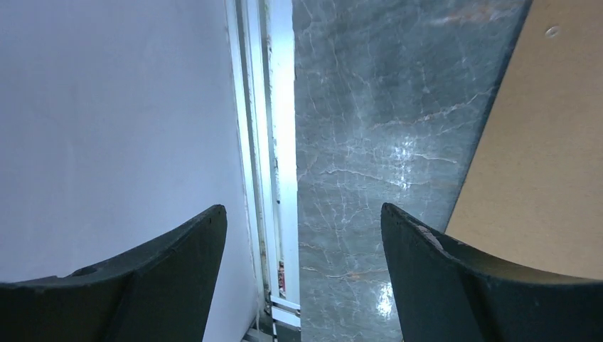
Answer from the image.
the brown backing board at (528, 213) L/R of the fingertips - Right.
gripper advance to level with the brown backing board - 1.9 centimetres.
